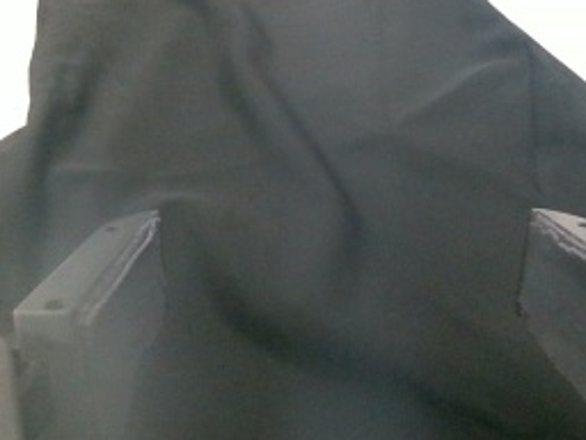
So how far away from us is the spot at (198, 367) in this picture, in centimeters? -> 14.7 centimeters
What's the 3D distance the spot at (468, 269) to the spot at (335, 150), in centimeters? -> 6.1 centimeters
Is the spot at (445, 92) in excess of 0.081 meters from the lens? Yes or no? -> yes
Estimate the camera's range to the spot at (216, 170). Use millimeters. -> 179 millimeters
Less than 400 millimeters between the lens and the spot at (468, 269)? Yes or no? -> yes
